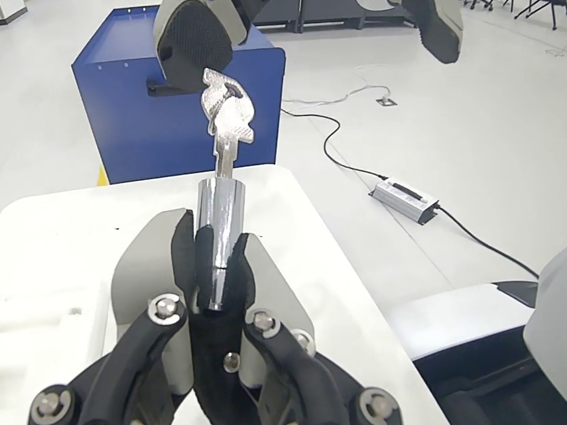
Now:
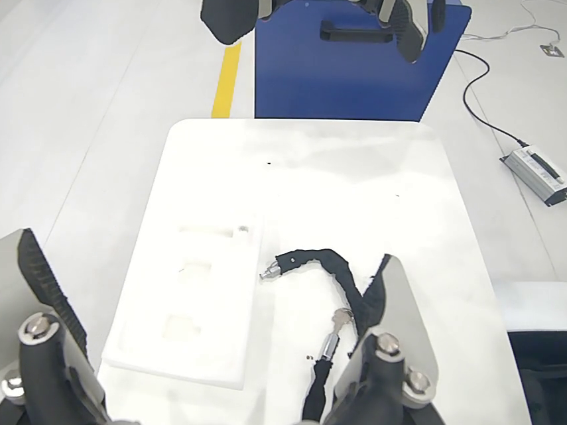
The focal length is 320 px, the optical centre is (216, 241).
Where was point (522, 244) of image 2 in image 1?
[412, 263]
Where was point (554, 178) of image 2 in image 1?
[418, 200]
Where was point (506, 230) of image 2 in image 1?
[394, 254]
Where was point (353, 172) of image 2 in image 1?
hidden
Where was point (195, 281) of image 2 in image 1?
[1, 401]
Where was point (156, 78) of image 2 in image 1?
[33, 173]
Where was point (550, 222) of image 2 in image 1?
[429, 239]
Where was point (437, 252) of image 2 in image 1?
[313, 287]
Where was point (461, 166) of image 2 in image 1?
[338, 207]
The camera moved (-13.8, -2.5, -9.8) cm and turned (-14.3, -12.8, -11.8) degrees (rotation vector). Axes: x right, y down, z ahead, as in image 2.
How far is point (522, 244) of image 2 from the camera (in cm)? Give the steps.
In image 1: (412, 263)
Lens distortion: too large to triangulate
Depth by eye ≈ 115.7 cm
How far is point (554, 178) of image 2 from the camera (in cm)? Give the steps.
In image 1: (418, 200)
Lens distortion: too large to triangulate
Depth by eye ≈ 121.1 cm
